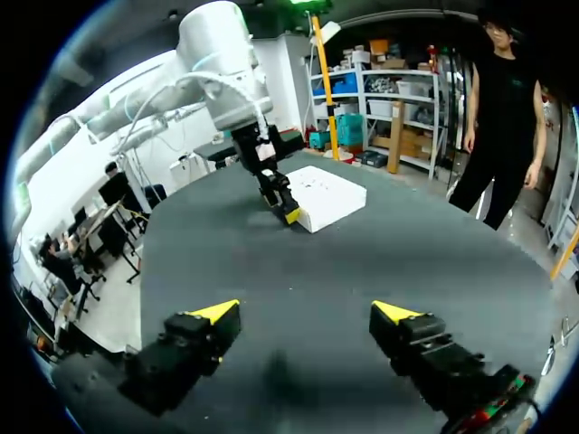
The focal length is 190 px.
* **more distant: the point at (211, 179) or the point at (349, 93):** the point at (349, 93)
* **camera range to the point at (186, 115):** 1.63 meters
* **more remote of the point at (206, 154) and the point at (393, 99):** the point at (393, 99)
* **point-to-point distance the point at (206, 154)–the point at (203, 327):** 1.62 meters
* **measured depth of the point at (203, 327):** 0.06 meters
